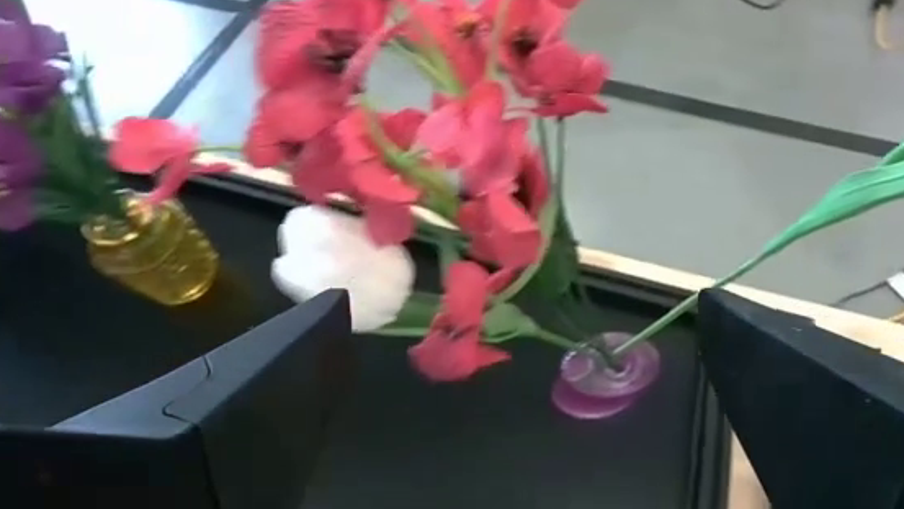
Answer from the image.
- Which way is the green leaf near 857,190 from the gripper, left or right?
- right
- For the fingers to point straight at the pink vase near 605,378, how much horizontal and vertical travel is needed?
- 74 millimeters to the right and 178 millimeters down
- What depth does the camera see the pink vase near 605,378 at?
- 378 millimeters
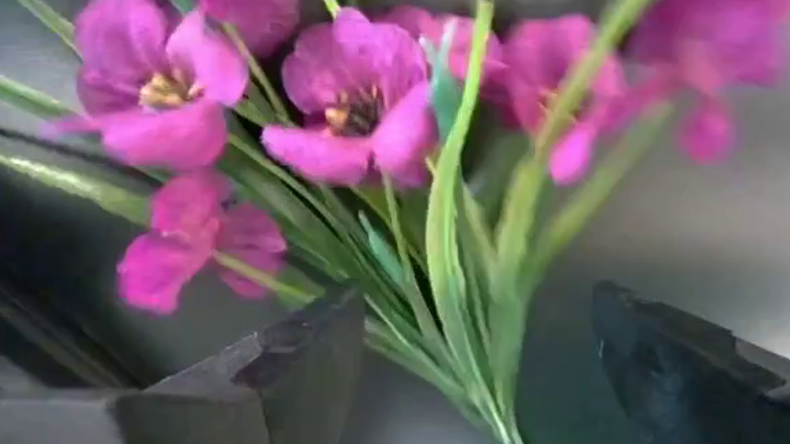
- Which way is the purple flowers near 339,91 from the gripper, left or right?
- left
- What depth does the camera see the purple flowers near 339,91 at?
- 97 millimeters
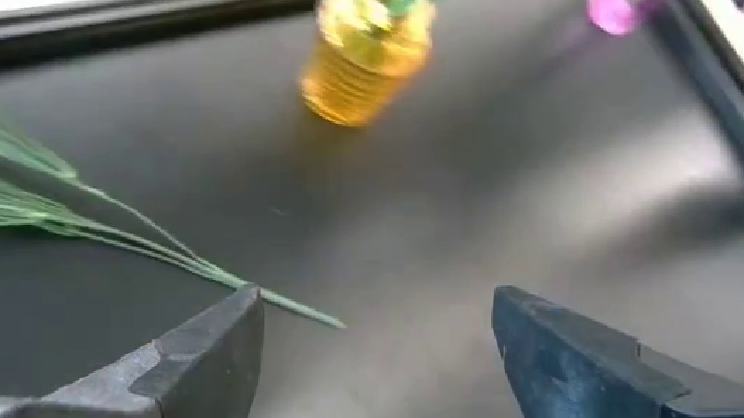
- What depth does the camera see the gold vase near 364,62 at?
- 288 millimeters
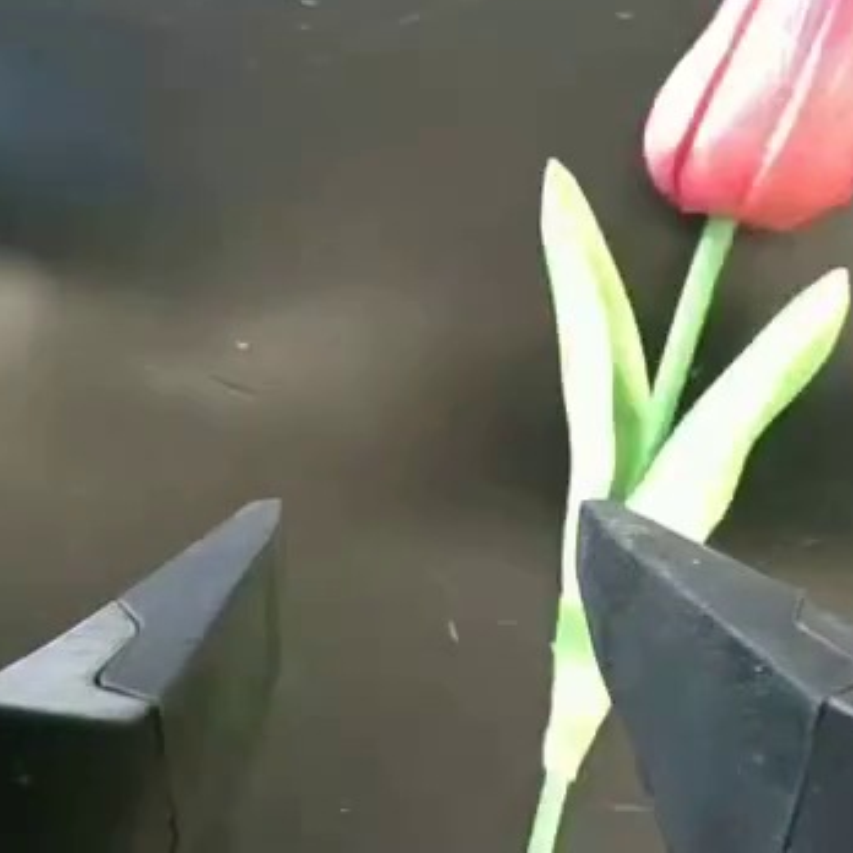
- What depth does the camera see the tulip near 797,82 at?
- 124 millimeters
